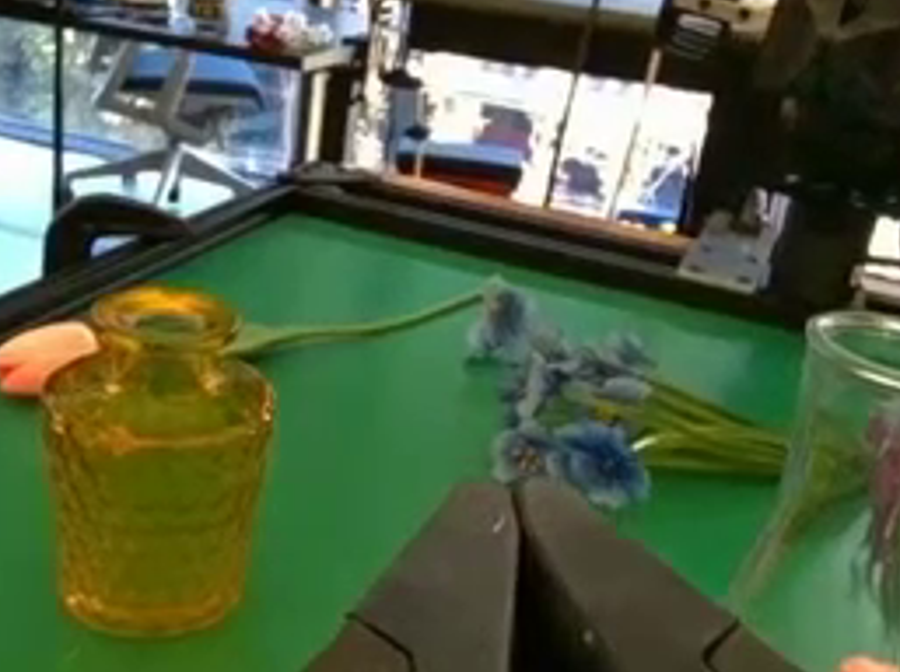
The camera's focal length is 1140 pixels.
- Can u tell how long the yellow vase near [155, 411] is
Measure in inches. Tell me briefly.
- Best guess, 4 in.
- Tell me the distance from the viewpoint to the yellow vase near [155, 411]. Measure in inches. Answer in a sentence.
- It's 14 in away.
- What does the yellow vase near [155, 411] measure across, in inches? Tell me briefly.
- 3 in
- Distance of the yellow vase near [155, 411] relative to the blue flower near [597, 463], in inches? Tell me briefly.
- Looks like 8 in.
